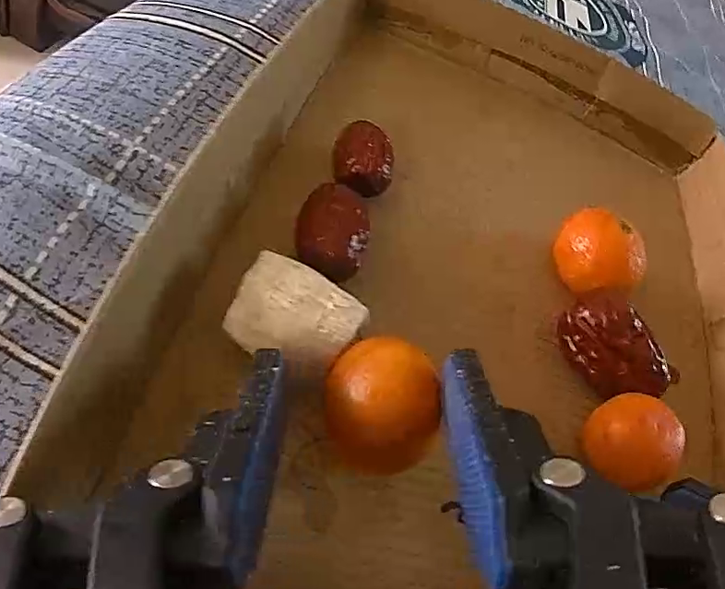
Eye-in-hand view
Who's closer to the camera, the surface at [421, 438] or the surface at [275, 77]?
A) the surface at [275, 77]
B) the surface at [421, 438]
B)

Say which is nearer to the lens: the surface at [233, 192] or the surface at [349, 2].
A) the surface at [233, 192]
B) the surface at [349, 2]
A)

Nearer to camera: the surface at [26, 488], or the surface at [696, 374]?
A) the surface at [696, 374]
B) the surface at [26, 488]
B)

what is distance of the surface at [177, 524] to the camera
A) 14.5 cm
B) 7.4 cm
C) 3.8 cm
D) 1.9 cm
B)

